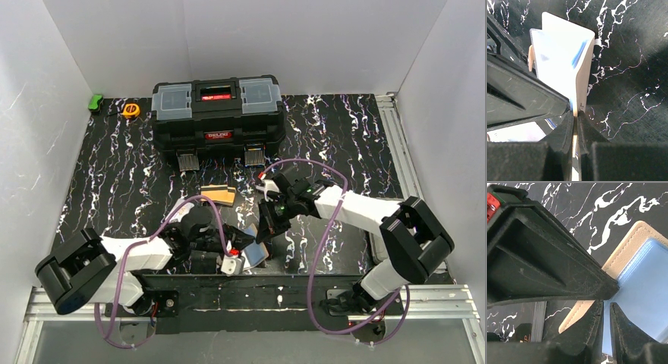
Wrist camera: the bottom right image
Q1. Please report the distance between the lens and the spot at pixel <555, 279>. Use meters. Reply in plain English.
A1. The range from the camera to the spot at pixel <555, 279> is 0.143 m.

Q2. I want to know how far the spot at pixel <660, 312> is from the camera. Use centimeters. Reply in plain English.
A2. The spot at pixel <660, 312> is at a depth of 16.3 cm.

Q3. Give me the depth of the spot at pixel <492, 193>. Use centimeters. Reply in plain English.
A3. The spot at pixel <492, 193> sits 11.4 cm from the camera.

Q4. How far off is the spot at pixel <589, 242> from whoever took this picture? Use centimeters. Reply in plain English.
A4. Seen from the camera, the spot at pixel <589, 242> lies at a depth of 27.1 cm.

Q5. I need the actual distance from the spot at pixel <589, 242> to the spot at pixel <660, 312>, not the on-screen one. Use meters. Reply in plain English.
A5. As the crow flies, the spot at pixel <589, 242> to the spot at pixel <660, 312> is 0.139 m.

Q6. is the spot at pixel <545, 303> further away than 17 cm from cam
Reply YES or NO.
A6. YES

